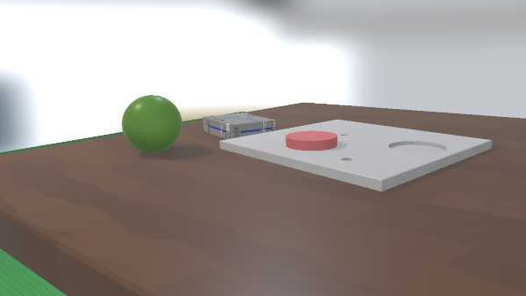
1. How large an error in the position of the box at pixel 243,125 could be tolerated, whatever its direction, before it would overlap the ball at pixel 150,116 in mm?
56 mm
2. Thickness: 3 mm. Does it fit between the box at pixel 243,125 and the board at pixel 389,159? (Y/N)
Y
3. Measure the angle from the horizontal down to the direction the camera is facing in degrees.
13°
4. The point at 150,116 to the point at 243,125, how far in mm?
112 mm
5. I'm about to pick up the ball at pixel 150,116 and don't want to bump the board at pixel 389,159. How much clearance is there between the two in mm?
39 mm
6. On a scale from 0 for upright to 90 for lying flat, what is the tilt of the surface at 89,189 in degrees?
90°
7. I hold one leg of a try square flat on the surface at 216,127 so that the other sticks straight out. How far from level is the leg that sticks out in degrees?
0°
